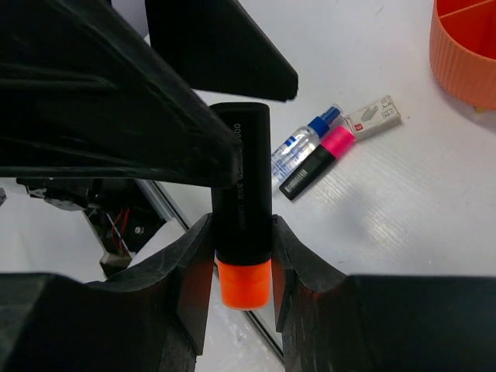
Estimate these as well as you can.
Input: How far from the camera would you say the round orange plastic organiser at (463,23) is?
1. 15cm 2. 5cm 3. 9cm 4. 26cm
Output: 4
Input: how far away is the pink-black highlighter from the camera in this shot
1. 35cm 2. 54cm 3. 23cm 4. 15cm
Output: 1
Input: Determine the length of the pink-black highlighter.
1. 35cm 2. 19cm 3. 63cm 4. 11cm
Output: 4
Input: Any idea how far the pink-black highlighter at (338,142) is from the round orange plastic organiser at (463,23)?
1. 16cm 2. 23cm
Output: 1
